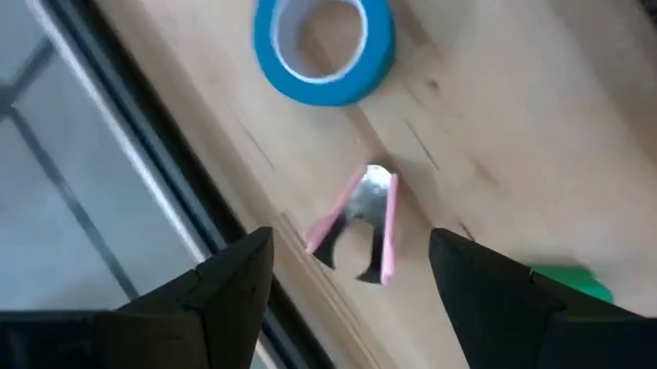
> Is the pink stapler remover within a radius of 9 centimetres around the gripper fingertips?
Yes
